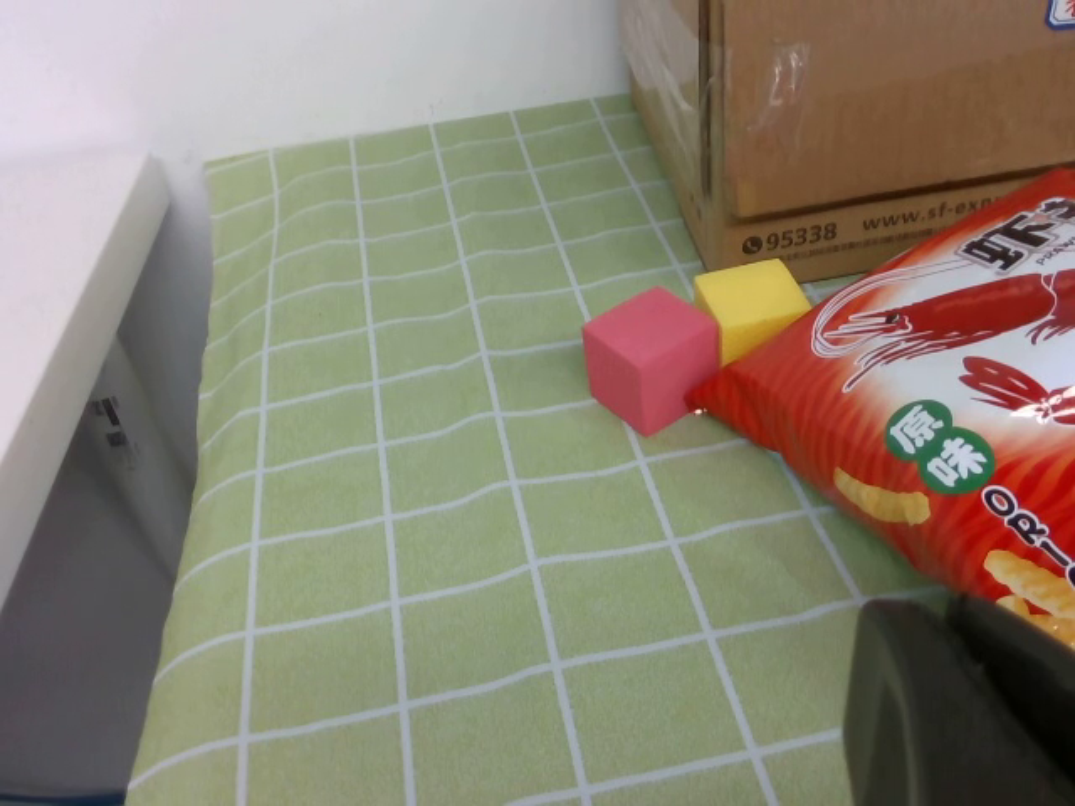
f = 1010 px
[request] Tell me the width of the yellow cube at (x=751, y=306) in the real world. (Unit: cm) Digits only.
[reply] 3.6
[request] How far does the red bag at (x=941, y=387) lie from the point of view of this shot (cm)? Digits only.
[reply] 30.1
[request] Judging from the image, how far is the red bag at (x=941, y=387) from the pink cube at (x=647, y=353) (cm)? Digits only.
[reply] 10.8
